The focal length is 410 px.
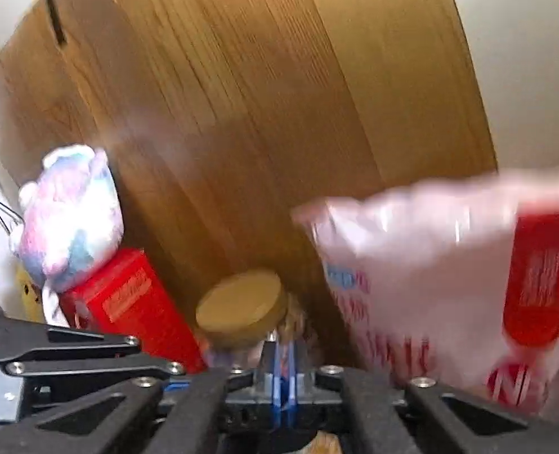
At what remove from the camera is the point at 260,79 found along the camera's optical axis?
12.60 inches

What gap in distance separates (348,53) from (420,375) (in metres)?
0.240

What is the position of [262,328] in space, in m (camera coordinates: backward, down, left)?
(-0.377, 0.093, 0.016)

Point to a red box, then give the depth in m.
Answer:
(134, 301), 0.483 m

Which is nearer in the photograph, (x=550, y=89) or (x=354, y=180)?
(x=550, y=89)

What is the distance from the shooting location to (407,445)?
6.0cm

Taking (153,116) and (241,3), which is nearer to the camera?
(241,3)

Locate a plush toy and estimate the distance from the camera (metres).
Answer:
(73, 222), 0.429 metres

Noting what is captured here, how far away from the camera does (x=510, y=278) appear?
229 mm

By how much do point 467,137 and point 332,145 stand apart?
0.106 metres

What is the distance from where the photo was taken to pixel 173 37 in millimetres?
336

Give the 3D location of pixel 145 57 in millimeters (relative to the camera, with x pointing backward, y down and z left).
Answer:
(-366, -164, 128)

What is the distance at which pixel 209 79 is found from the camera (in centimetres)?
34.5

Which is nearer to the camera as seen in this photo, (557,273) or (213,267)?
(557,273)

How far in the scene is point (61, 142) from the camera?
0.532 metres

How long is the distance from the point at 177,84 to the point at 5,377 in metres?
0.304

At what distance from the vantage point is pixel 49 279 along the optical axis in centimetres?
42.9

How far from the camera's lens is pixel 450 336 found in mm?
261

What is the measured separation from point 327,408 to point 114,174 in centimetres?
48.4
